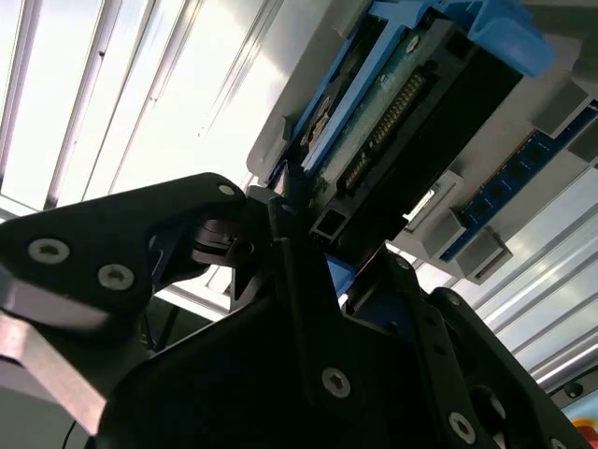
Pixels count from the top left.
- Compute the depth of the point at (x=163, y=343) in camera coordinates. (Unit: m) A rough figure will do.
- Somewhere near 1.21 metres.
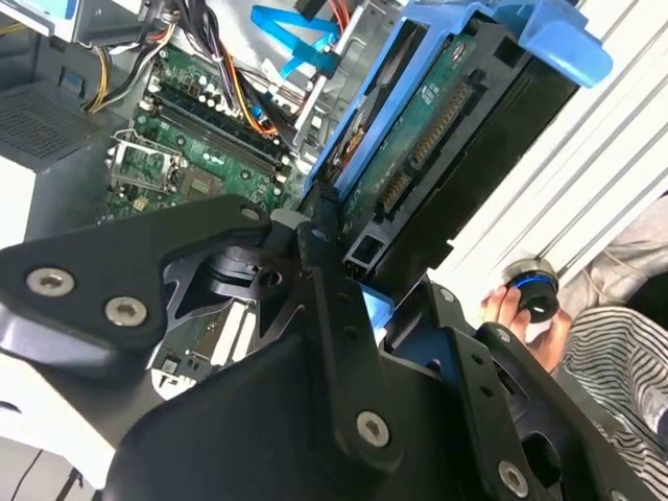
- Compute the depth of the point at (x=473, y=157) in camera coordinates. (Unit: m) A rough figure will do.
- Somewhere near 0.11 metres.
